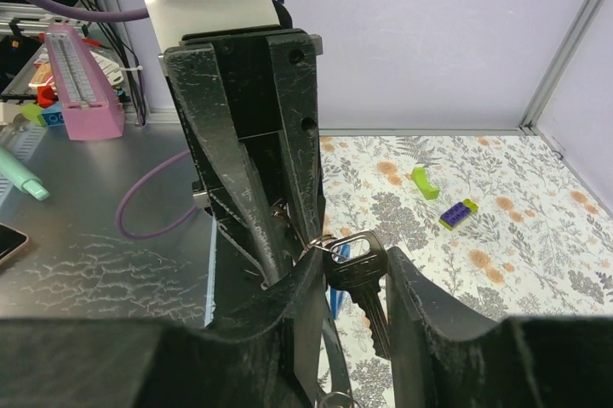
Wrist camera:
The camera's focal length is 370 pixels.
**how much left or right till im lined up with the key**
left by 0.1 cm

